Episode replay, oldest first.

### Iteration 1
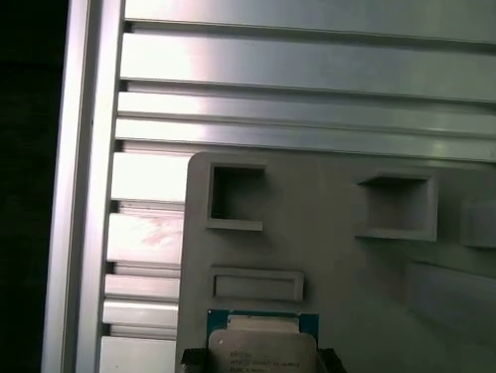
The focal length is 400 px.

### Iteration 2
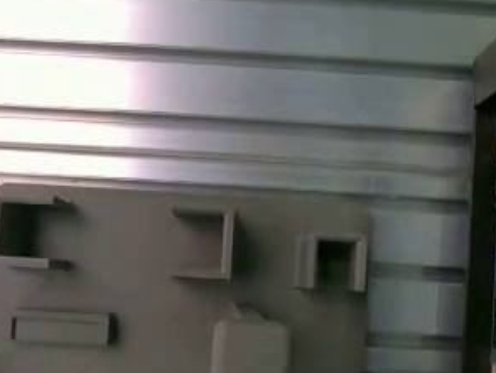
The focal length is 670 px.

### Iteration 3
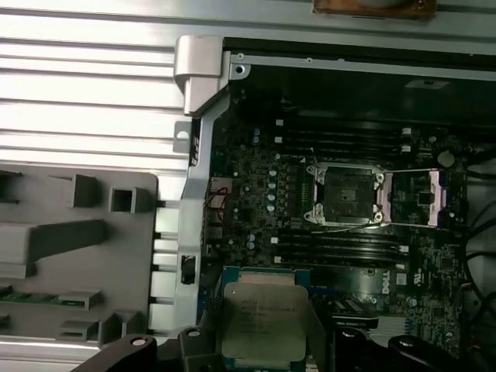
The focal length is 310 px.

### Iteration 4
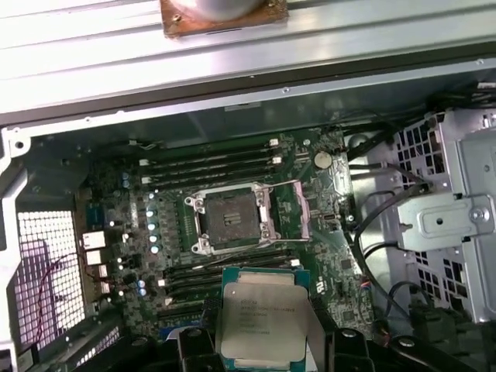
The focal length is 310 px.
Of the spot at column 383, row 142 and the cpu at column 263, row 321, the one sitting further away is the spot at column 383, row 142.
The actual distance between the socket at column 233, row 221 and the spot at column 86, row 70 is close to 267mm.
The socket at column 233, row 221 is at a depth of 353mm.
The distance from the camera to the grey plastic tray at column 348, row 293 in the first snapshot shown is 246mm.
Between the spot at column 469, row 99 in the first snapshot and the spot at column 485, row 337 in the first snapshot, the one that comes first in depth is the spot at column 485, row 337 in the first snapshot.
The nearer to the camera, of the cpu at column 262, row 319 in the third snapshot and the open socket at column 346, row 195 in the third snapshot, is the cpu.
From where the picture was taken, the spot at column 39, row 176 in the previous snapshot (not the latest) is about 381mm away.
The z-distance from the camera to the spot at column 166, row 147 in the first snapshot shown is 260mm.
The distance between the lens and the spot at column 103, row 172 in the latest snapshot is 358mm.
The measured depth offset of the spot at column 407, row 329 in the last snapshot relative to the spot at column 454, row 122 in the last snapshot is 67mm.
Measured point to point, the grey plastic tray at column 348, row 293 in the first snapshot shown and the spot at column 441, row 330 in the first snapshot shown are 63mm apart.
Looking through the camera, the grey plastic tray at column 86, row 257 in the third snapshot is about 375mm away.
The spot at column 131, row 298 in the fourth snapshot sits 351mm from the camera.
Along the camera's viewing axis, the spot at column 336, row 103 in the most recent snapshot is 269mm out.
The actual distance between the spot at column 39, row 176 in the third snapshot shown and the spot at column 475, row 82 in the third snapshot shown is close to 462mm.
